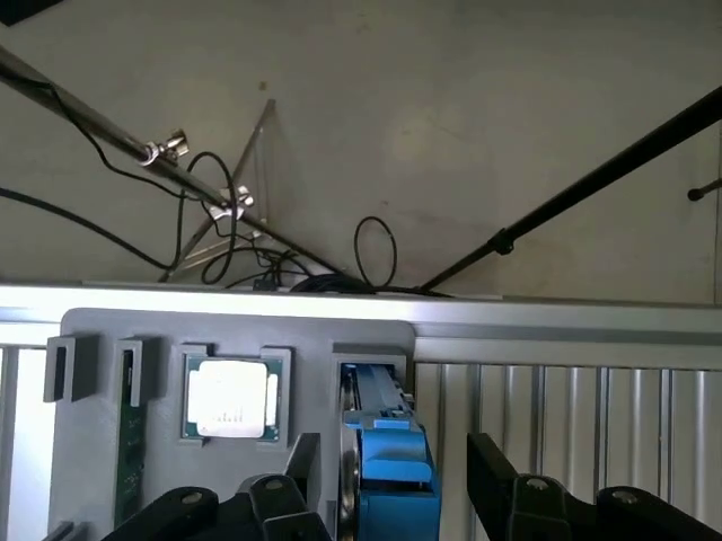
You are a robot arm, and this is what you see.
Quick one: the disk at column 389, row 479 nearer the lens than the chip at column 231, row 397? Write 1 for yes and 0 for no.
1

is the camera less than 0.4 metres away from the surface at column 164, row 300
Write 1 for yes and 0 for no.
1

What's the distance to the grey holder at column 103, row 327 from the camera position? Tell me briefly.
Somewhere near 0.258 metres.

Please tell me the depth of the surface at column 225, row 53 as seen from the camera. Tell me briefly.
Looks like 1.111 metres.

